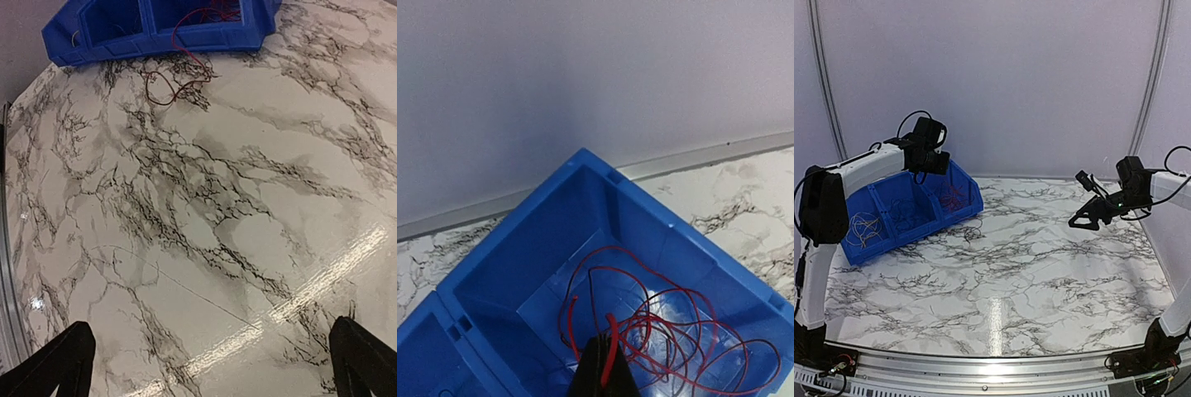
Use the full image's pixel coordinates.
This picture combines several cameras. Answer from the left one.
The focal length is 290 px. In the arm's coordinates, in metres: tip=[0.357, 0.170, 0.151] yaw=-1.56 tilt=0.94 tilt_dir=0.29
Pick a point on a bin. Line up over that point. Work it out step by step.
Bin: at (159, 36)
Where the gripper would land: (273, 327)
Offset right in the image ≈ -0.103 m
Offset up in the image ≈ 0.353 m
Image right, in the arm's axes = (cos(yaw), sin(yaw)) = (cos(-1.56), sin(-1.56)) = (0.011, -1.000)
Image up, in the arm's axes = (-sin(yaw), cos(yaw)) = (1.000, 0.011)
Move = offset right × image right + offset up × image up = -0.103 × (0.011, -1.000) + 0.353 × (1.000, 0.011) = (0.352, 0.107) m
New position = tip + move = (0.357, 0.170) + (0.352, 0.107) = (0.709, 0.277) m
Length of the move = √(0.352² + 0.107²) = 0.368 m
Lined up before moving (within 0.02 m)? 0.368 ≥ 0.02, so no
